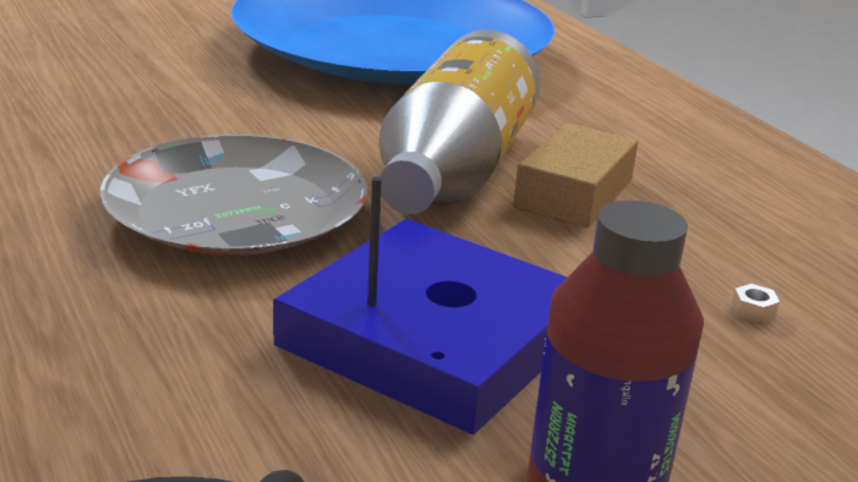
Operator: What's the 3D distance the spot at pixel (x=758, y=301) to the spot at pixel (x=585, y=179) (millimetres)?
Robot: 122 millimetres
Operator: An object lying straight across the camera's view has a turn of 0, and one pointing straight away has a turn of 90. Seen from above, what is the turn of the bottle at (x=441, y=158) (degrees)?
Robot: 73 degrees
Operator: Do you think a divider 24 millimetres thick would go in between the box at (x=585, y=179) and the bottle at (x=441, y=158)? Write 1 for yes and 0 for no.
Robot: 0
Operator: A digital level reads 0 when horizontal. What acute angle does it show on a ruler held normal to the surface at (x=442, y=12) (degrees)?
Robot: 65 degrees
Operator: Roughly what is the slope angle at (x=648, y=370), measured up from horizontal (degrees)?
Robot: 90 degrees
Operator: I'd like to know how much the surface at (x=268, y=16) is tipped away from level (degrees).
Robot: 28 degrees
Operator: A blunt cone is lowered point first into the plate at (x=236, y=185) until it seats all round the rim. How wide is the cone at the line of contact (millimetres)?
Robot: 136 millimetres
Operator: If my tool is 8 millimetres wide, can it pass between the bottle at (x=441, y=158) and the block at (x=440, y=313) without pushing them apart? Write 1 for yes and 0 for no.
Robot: 1
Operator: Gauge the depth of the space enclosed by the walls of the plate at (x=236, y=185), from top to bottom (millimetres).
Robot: 13 millimetres
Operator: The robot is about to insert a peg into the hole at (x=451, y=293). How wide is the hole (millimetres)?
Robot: 23 millimetres
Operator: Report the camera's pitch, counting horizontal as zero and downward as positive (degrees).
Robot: 28 degrees
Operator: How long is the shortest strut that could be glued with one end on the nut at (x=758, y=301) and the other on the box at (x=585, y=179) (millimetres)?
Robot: 99 millimetres
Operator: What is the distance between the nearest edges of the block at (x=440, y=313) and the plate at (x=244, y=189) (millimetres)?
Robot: 29 millimetres
